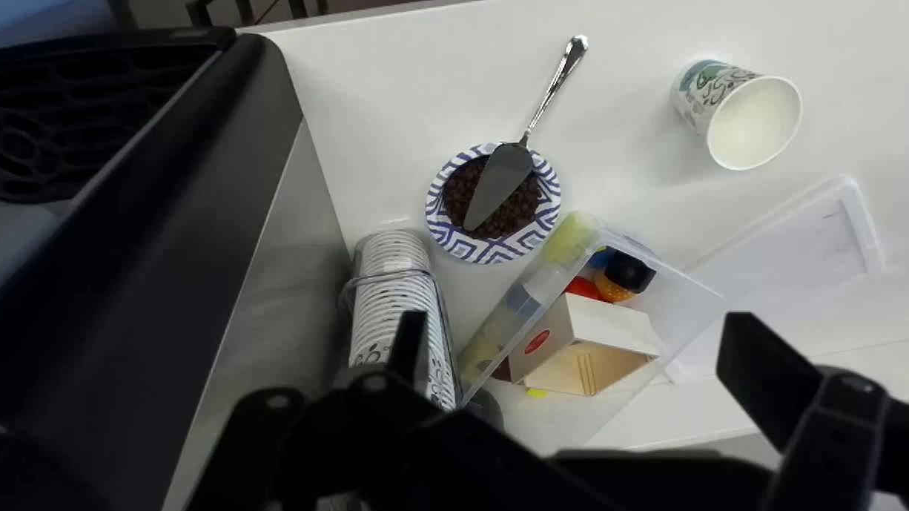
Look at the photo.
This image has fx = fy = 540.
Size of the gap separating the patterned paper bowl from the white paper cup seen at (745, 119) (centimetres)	13.9 cm
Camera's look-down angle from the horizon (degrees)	55 degrees
